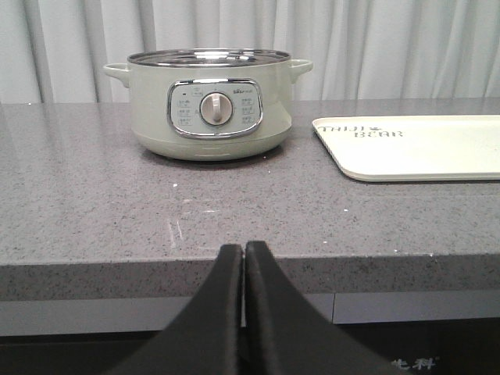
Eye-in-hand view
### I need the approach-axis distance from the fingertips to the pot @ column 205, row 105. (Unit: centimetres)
about 36.8 centimetres

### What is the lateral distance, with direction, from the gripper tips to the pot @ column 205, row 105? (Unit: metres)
left 0.037 metres

